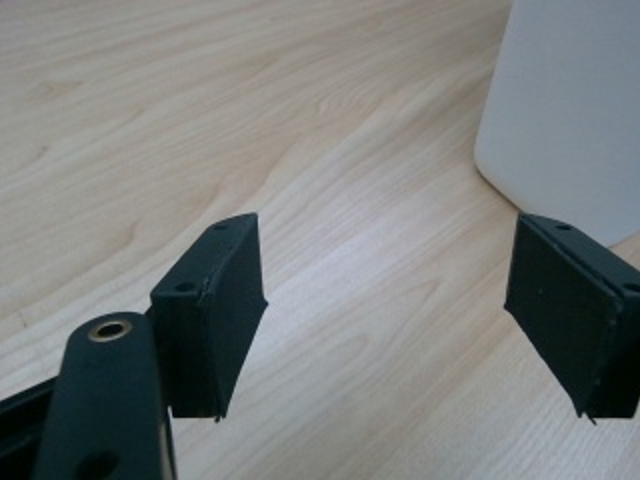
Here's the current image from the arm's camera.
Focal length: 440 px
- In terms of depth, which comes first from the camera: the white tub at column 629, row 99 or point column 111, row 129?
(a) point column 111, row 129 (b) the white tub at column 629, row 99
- b
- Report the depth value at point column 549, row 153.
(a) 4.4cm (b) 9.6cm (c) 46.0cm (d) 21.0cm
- d
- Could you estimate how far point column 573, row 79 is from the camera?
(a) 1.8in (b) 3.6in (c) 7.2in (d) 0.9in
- c
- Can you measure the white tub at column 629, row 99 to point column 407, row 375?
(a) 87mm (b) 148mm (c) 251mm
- b
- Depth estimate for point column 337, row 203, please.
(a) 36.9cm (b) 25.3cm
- b
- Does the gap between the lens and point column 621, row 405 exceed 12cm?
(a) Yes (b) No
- b
